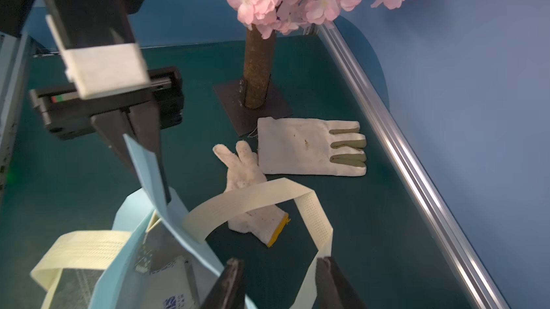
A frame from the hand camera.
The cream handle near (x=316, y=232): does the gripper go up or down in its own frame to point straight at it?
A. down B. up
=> A. down
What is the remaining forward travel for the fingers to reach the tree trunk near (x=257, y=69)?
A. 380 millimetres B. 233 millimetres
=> A. 380 millimetres
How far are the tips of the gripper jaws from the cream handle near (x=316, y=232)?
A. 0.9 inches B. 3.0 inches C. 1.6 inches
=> B. 3.0 inches
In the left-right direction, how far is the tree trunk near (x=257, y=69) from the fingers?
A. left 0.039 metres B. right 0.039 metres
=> A. left 0.039 metres
